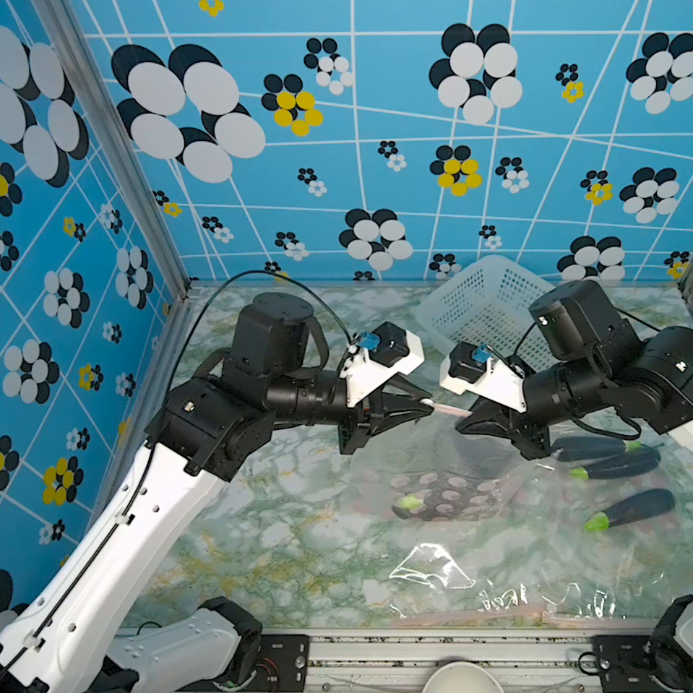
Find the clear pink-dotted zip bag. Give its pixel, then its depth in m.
(650, 544), 0.861 m
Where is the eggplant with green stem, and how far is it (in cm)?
(652, 501), 88.9 cm
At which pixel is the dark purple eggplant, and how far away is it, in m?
(629, 466), 0.914 m
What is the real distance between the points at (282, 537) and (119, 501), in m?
0.495
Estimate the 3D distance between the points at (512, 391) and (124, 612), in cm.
39.5
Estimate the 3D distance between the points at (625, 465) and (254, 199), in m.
0.877
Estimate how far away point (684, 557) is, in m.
0.848
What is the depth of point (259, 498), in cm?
91.3
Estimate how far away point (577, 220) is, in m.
1.128
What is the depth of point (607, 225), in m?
1.133
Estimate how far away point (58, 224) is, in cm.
84.7
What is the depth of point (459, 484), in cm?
72.2
